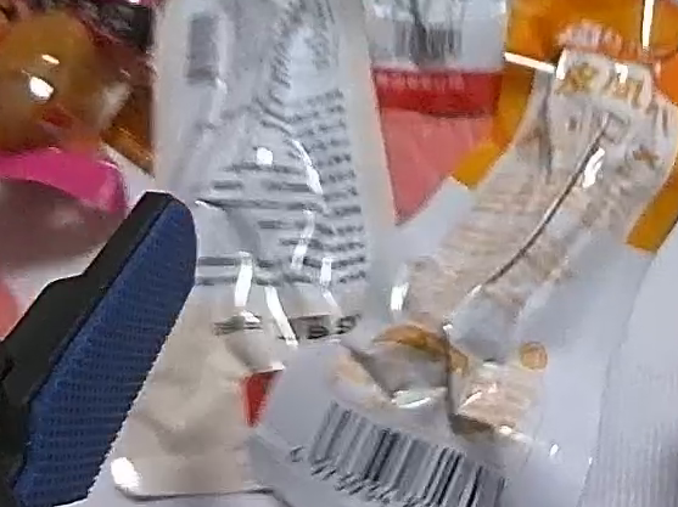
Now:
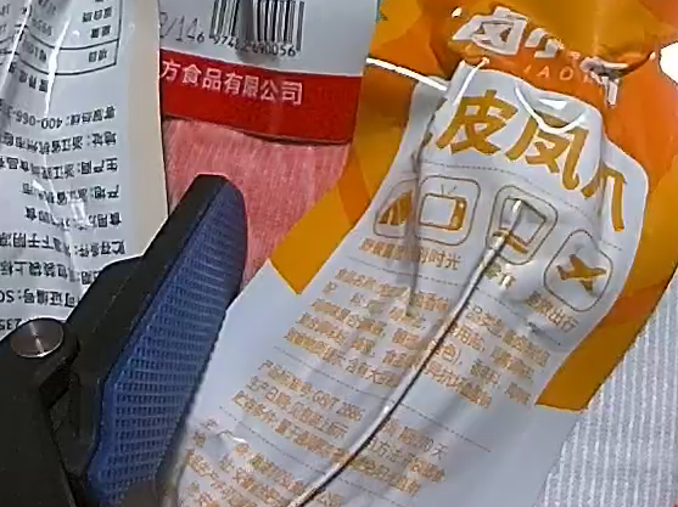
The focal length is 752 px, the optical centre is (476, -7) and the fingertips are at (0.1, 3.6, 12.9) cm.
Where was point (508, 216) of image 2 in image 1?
[602, 122]
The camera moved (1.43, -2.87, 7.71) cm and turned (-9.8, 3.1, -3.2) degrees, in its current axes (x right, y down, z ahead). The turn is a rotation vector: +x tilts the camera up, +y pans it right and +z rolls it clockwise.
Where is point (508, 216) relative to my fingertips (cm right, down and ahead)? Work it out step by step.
In image 1: (602, 122)
Lens distortion: small
Without the rotation = (602, 122) rotated by (9.8, -3.1, 3.2) degrees = (555, -3)
Shift in y = -3 - 216 = -219 px
Pixels from centre = -3 - (-7) = 4 px
Depth = (focal length * move down - pixels from centre * move ahead) / shift = (752 * (-2.87) - 4 * 7.71) / (-219) = (-2158.24 - 30.84) / (-219) = -2189.08 / (-219) = 10.0 cm
Right of the camera = (x - centre x) * depth / focal length = (508 - 476) * 10.0 / 752 = 0.4 cm
Down from the camera = (y - centre y) * depth / focal length = (216 - (-7)) * 10.0 / 752 = 3.0 cm
Offset = (right, down, depth) - fingertips = (0.4, 3.0, 10.0) - (0.1, 3.6, 12.9) = (0.3, -0.6, -2.9) cm
Would the fingertips close on that exact spot? maybe
